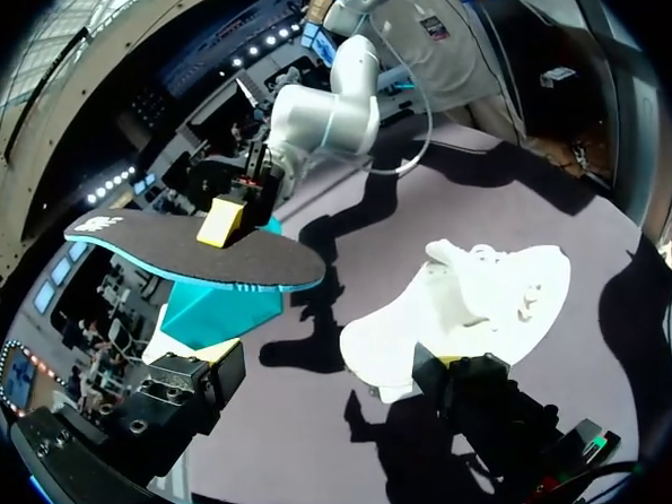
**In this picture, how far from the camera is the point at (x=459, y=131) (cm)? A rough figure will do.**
56 centimeters

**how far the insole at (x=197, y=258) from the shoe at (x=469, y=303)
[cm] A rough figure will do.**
18 centimeters

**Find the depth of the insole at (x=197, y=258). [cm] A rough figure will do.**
13 centimeters

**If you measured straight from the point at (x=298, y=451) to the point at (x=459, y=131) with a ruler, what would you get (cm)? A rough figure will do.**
81 centimeters

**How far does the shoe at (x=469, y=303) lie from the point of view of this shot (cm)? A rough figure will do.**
14 centimeters

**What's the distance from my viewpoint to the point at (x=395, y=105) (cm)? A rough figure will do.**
338 centimeters

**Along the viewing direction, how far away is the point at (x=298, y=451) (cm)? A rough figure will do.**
25 centimeters

